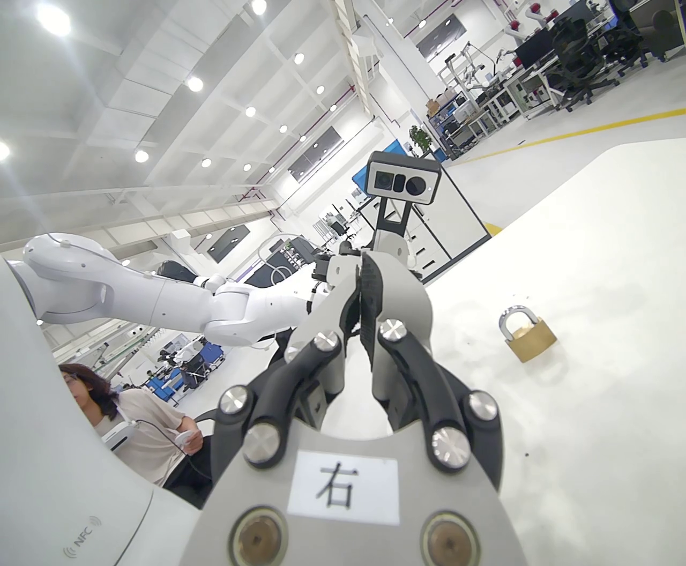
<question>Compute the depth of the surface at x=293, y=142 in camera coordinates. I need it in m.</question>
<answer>The surface at x=293, y=142 appears at a camera distance of 6.27 m.</answer>
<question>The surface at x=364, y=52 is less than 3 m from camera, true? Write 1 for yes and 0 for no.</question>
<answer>0</answer>
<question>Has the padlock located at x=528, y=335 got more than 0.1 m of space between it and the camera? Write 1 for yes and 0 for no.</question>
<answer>1</answer>
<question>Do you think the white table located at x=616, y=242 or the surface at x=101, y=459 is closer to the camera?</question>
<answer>Between the white table located at x=616, y=242 and the surface at x=101, y=459, the lens is nearest to the surface at x=101, y=459.</answer>
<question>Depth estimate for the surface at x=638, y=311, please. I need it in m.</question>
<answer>Relative to the camera, the surface at x=638, y=311 sits at a depth of 0.23 m.</answer>
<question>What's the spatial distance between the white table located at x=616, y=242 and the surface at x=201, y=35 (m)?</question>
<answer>Going straight from the white table located at x=616, y=242 to the surface at x=201, y=35 covers 4.18 m.</answer>
